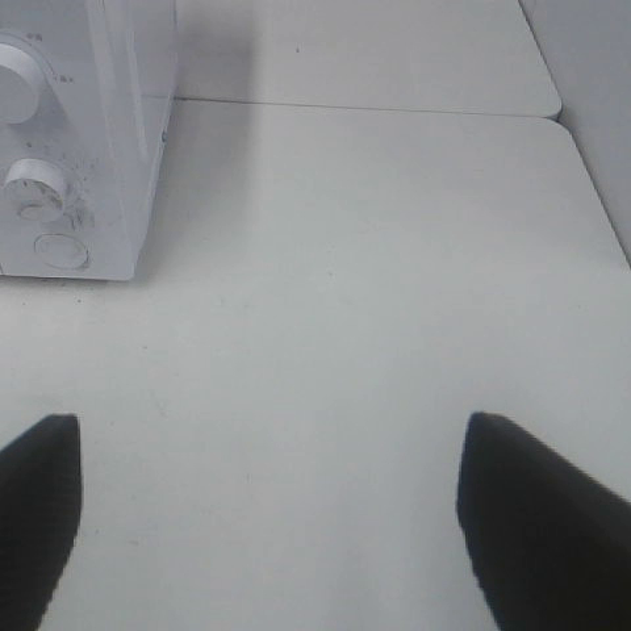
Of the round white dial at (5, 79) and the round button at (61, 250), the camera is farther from the round button.
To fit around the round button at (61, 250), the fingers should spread 1.4 inches.
